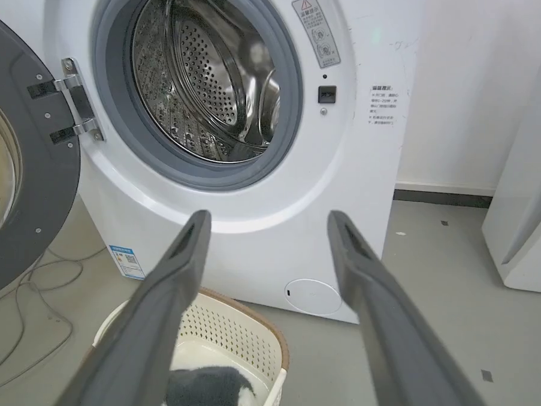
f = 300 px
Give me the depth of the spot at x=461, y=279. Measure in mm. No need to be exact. 717
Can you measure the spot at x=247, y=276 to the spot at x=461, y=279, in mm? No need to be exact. 524
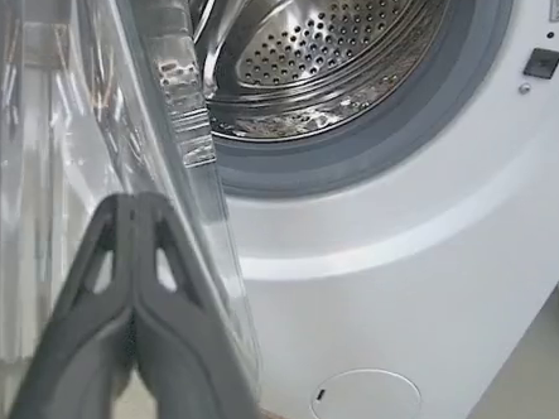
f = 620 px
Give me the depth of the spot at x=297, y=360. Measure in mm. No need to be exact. 677
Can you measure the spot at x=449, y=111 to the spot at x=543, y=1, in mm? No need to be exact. 104
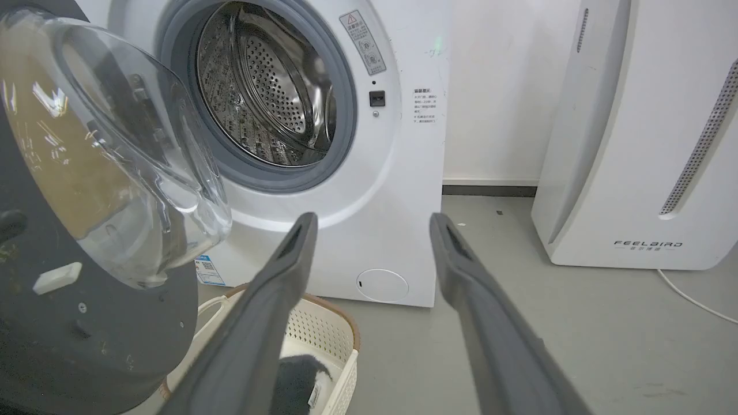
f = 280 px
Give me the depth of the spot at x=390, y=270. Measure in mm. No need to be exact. 588
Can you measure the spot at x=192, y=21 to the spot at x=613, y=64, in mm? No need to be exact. 693
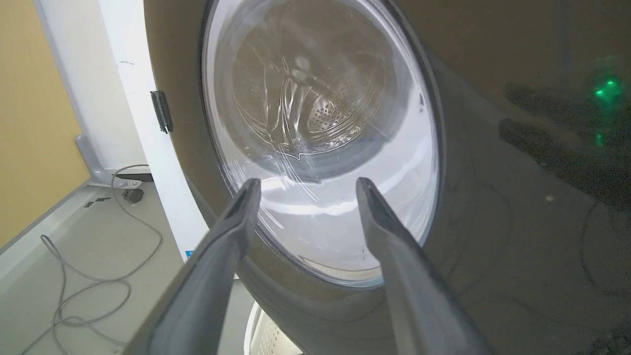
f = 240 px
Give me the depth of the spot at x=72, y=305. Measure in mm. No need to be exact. 576
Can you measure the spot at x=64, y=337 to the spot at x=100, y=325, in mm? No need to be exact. 78
